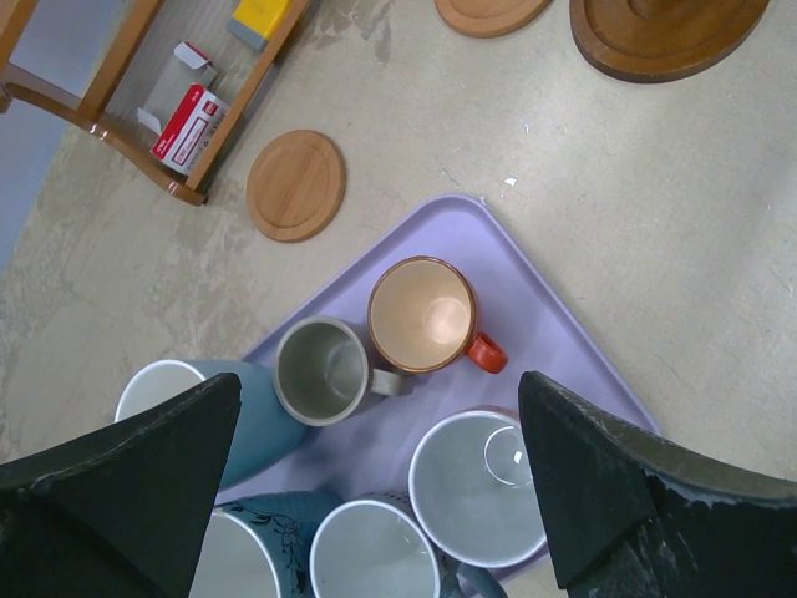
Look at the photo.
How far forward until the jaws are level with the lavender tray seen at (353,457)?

Approx. 6.6 cm

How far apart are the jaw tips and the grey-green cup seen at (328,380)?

Approx. 19.8 cm

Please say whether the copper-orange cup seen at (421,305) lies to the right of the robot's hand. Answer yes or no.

Yes

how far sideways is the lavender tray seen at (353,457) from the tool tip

Left by 2.7 cm

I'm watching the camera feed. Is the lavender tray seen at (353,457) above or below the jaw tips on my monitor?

Below

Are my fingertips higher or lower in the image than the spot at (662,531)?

Higher

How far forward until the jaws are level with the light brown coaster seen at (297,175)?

Approx. 24.8 cm

